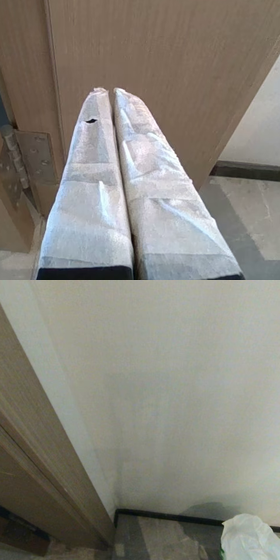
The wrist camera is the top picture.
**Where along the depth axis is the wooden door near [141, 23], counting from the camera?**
296 mm

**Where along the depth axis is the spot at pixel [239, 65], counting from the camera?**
336 mm

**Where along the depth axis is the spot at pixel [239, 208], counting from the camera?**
813 mm

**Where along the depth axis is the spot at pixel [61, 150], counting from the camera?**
484 mm

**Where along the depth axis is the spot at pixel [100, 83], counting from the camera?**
359 mm

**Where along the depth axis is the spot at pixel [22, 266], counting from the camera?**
679 mm

